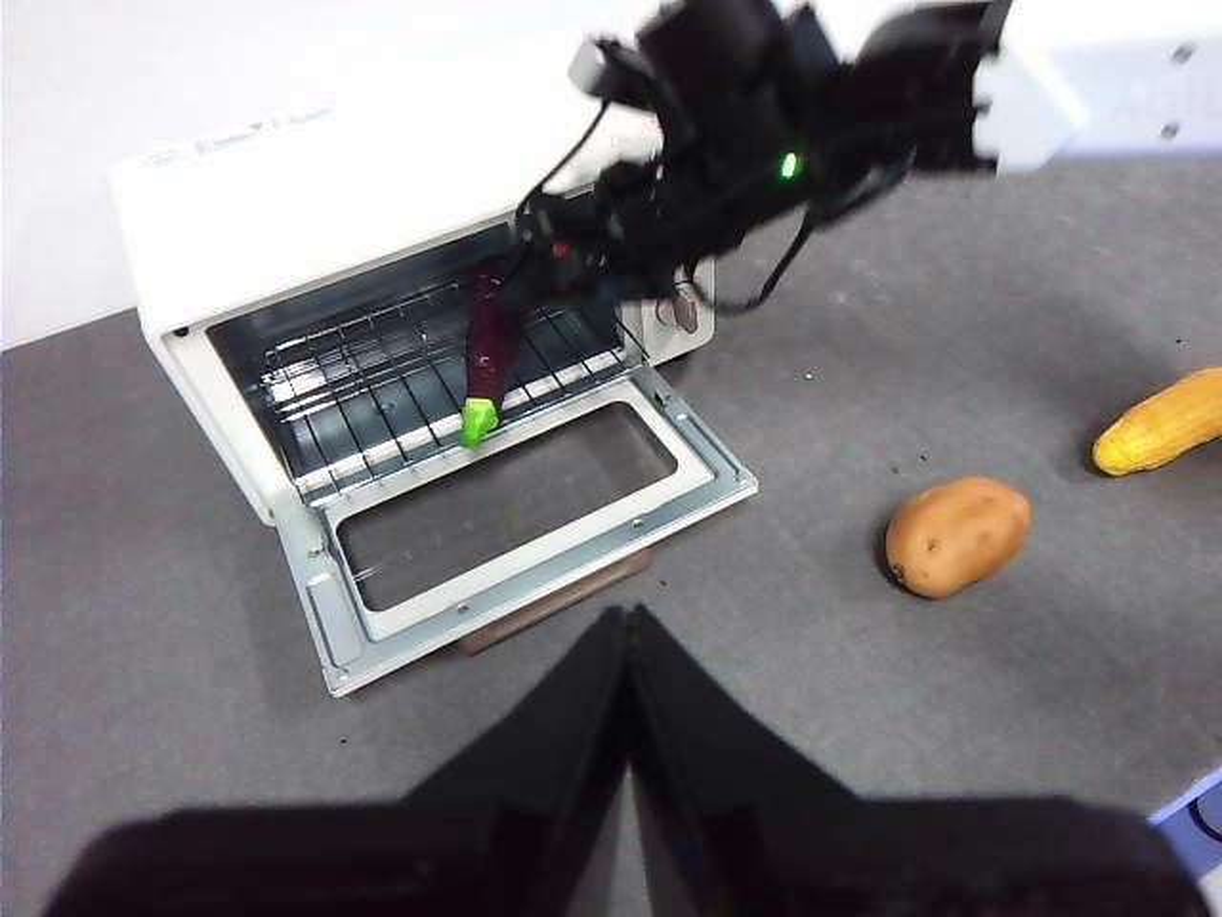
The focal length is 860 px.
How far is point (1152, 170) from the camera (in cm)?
83.6
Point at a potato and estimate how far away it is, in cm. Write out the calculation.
Pixel: (957, 533)
Endpoints: (889, 566), (1024, 499)
Span in the image = sqrt((1024 - 889)^2 + (566 - 499)^2) = 151 px
Physical span ≈ 9.1 cm
Distance = focal length * physical span / span in the image = 860 * 9.1 / 151 = 51.8 cm
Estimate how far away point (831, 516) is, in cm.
60.0
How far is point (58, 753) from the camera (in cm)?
53.0
